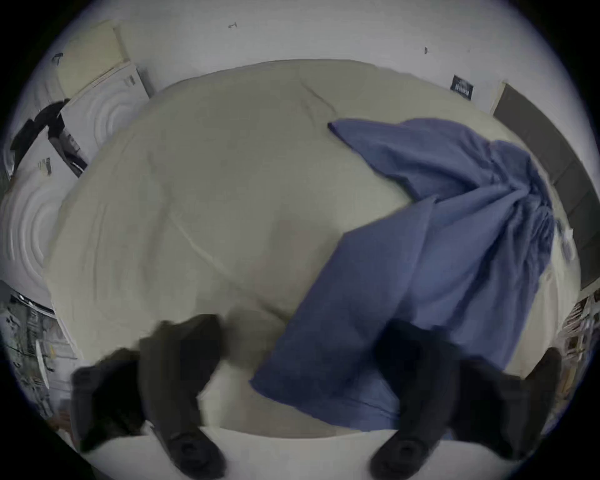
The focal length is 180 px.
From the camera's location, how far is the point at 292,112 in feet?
0.684

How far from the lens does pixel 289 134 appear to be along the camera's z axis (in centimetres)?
18.3

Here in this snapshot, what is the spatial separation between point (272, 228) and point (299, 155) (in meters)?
0.086

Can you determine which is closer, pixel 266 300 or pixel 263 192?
pixel 266 300

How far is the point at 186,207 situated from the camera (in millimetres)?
146

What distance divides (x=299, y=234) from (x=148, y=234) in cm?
15.5

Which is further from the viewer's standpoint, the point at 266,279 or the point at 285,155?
the point at 285,155

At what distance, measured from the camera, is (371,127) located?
167 millimetres

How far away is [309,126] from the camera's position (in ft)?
0.620

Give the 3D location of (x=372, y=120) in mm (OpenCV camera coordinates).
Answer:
(100, -169, 198)

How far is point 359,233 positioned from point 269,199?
0.077 metres

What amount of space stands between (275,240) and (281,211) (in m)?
0.025

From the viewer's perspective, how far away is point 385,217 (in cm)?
13.3

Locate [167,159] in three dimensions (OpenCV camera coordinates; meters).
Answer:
(-0.186, -0.115, 0.187)

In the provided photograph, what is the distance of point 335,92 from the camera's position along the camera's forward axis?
0.250 meters

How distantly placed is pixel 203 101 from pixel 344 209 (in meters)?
0.411

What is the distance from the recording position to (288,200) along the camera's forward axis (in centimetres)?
14.2

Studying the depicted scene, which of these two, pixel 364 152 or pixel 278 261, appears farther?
pixel 364 152

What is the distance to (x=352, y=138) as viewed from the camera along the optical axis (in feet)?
0.535

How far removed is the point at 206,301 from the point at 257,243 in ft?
0.193

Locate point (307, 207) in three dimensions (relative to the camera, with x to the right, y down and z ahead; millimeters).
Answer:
(6, -26, 138)
